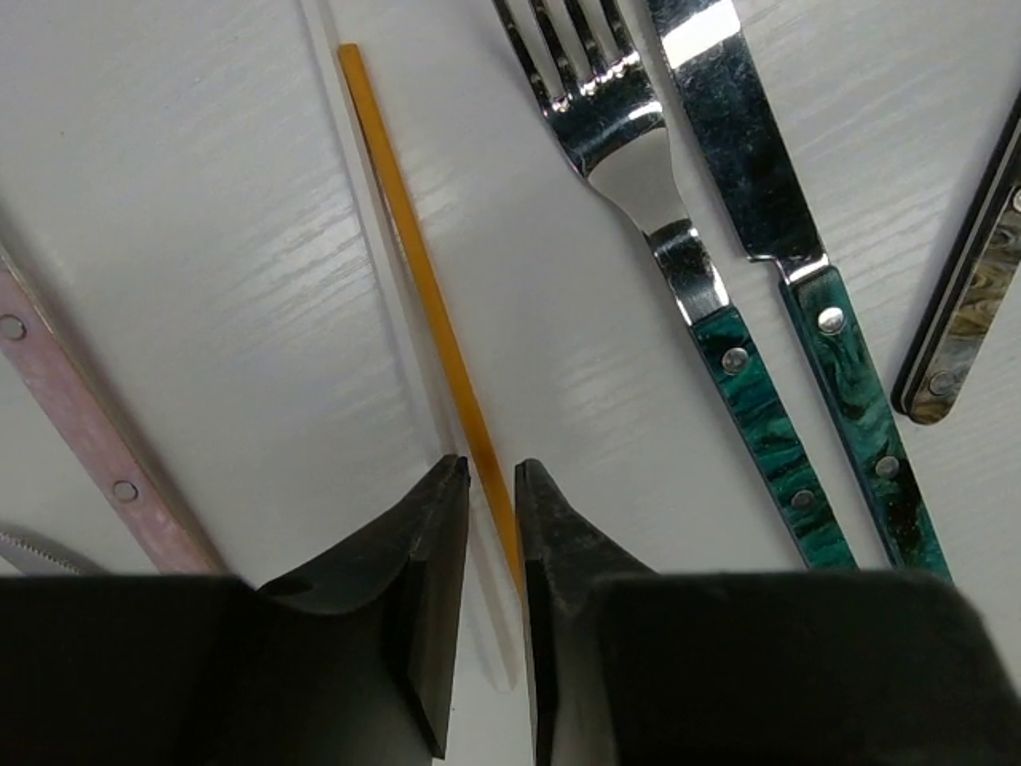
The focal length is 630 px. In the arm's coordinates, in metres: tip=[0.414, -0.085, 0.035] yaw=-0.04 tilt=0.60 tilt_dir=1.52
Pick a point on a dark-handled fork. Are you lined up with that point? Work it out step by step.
Dark-handled fork: pixel (603, 110)
Spot straight below the gripper: (492, 436)
Error right in the image ~ 0.026 m
Error up in the image ~ 0.079 m
Image right, in the arm's axes = (cos(yaw), sin(yaw)) = (cos(-0.04), sin(-0.04)) = (0.999, -0.040)
Image up, in the arm's axes = (-sin(yaw), cos(yaw)) = (0.040, 0.999)
Move = error right * image right + error up * image up = 0.026 * (0.999, -0.040) + 0.079 * (0.040, 0.999) = (0.029, 0.078) m
Goal = tip + move = (0.414, -0.085) + (0.029, 0.078) = (0.443, -0.007) m
Distance to move = sqrt(0.029**2 + 0.078**2) = 0.083 m
Lined up (within 0.02 m)? 0.083 >= 0.02, so no
